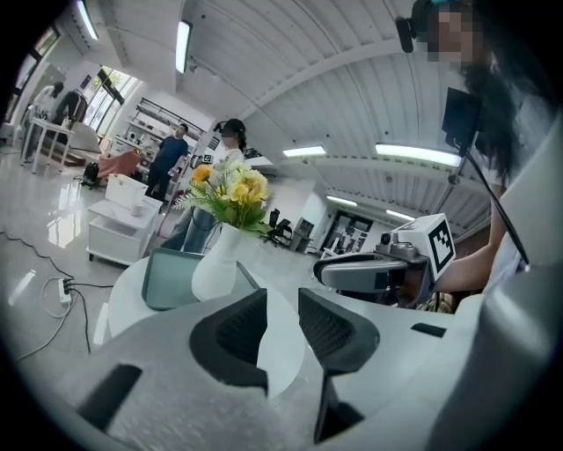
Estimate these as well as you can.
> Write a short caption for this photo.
Gripper facing a flower vase indoors
> I want to know how far the vase at (215,265) is from the camera. Use meters.
0.26 m
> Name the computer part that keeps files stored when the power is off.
A storage drive, such as an SSD
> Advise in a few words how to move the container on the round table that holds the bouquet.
Grip it gently and keep it upright
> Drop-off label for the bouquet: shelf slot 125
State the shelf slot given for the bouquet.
Slot 125
> What's the camera's distance to the spot at pixel (272,256) in meters?
3.18 m
> I'd like the distance from the camera to the tray at (171,277). Use meters.
0.27 m
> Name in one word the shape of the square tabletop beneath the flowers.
Round
